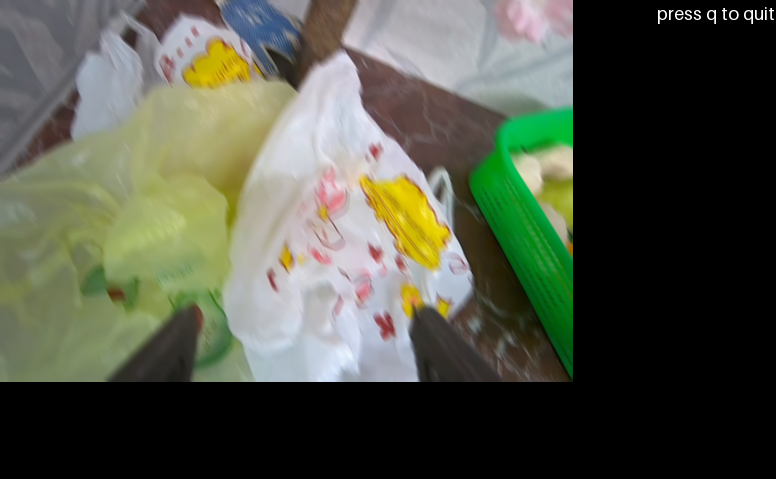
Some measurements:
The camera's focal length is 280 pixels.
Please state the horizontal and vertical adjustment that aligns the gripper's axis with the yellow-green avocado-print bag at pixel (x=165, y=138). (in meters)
left 0.103, then up 0.009
